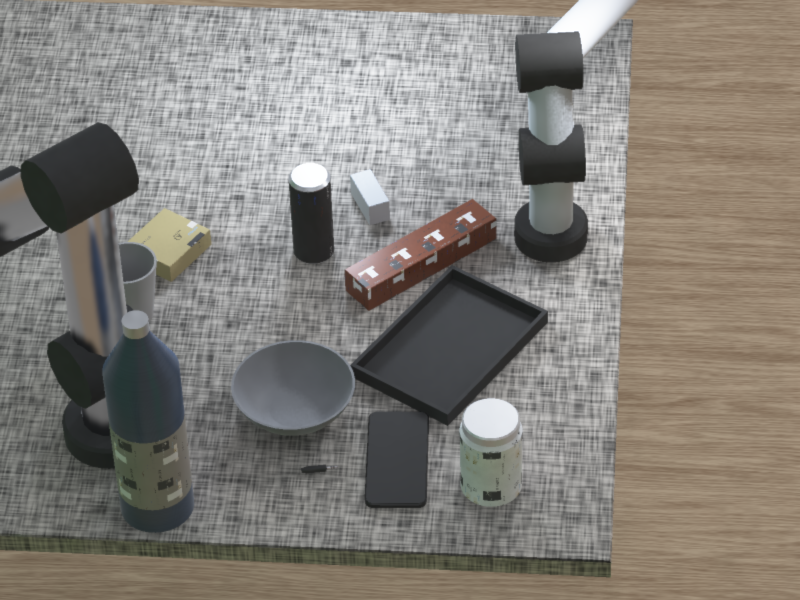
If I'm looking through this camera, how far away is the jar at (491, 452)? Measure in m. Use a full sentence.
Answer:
The jar at (491, 452) is at a depth of 3.52 metres.
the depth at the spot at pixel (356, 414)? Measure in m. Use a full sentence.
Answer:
Looking through the camera, the spot at pixel (356, 414) is about 3.70 metres away.
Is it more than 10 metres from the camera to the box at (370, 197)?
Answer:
No.
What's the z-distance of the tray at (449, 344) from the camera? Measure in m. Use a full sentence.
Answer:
The tray at (449, 344) has a depth from the camera of 3.78 metres.
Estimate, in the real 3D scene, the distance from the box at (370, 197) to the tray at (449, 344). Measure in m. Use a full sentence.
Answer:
The box at (370, 197) and the tray at (449, 344) sit about 0.26 metres from each other.
